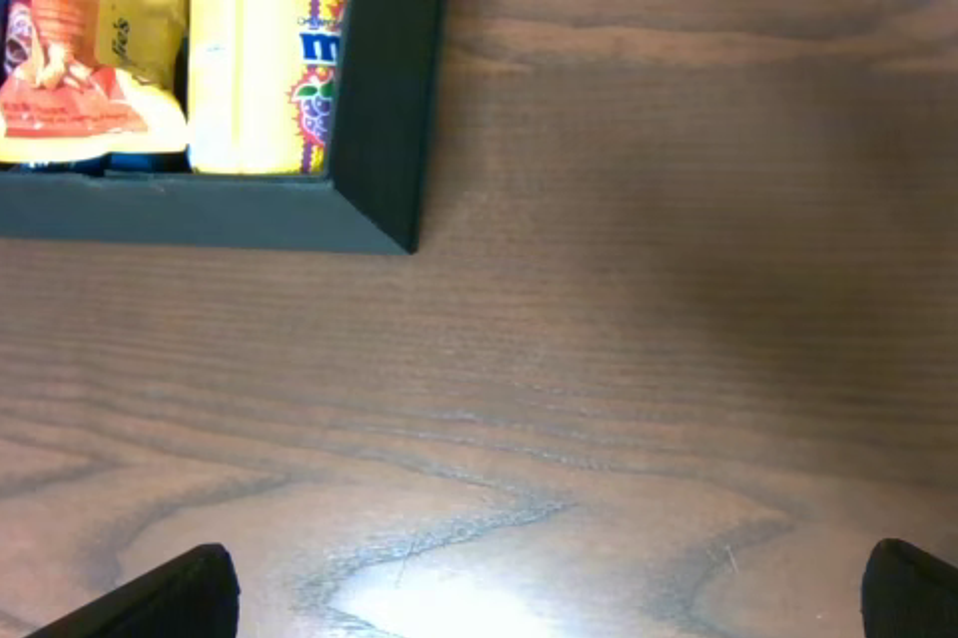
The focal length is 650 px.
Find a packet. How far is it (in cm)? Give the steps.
Position in the image: (260, 42)
Edge pixels: (188, 86), (334, 86)
Size in pixels = 334 − 188 = 146 px
True size ≈ 4.5 cm
Depth = focal length × true size / size in pixels = 650 × 4.5 / 146 = 20.0 cm
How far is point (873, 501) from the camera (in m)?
0.236
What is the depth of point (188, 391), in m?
0.275
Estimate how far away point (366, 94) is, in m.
0.215
